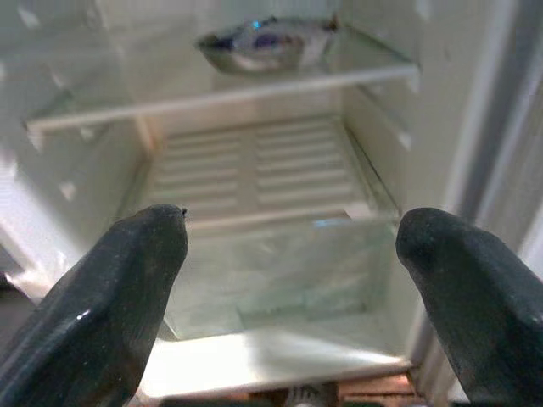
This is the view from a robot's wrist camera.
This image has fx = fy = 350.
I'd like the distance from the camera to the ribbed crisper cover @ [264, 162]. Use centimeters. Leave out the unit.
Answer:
53.4
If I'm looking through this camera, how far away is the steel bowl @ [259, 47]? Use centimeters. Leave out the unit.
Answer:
36.0
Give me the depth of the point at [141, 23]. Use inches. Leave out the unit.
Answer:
21.0
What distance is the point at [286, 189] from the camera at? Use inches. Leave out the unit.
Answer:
18.7
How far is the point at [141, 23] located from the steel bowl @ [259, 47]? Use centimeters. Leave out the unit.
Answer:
28.3
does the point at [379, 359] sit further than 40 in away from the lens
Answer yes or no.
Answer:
No.
